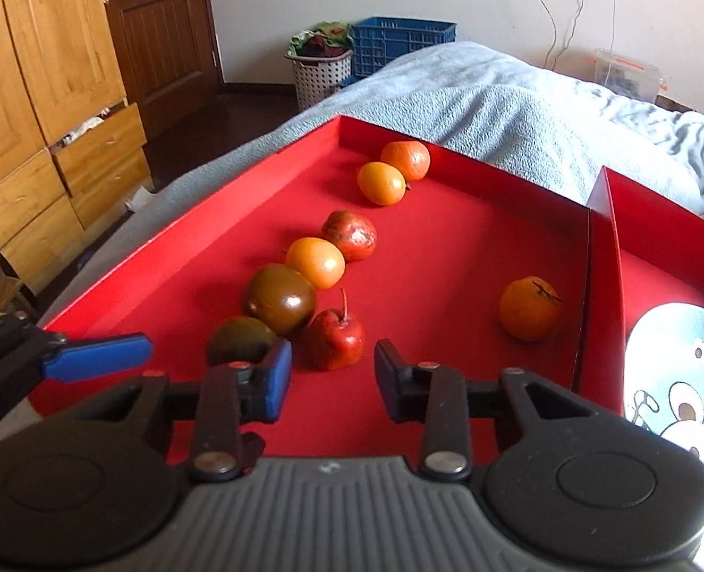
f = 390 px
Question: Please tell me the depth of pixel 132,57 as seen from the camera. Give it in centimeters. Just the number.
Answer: 156.9

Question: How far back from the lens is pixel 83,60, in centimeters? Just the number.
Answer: 96.2

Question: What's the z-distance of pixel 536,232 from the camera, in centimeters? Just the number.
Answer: 29.3

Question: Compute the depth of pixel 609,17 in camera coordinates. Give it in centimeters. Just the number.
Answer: 119.5

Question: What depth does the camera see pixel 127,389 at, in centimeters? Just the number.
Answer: 7.8

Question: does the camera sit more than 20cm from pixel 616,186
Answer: yep

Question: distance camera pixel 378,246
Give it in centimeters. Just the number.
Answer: 26.9

